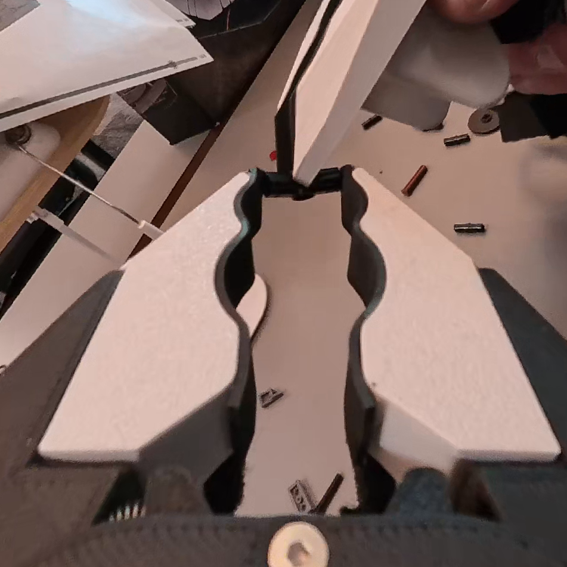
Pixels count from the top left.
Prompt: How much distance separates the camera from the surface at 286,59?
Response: Around 47.8 cm.

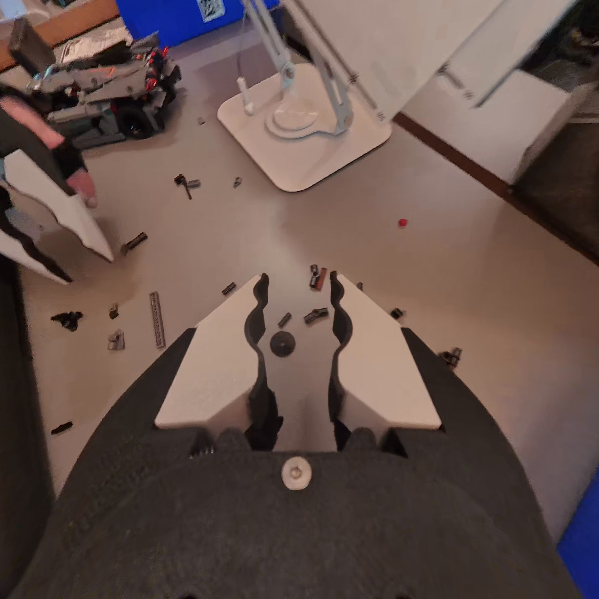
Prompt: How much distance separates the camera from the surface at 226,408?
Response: Around 6.5 cm.

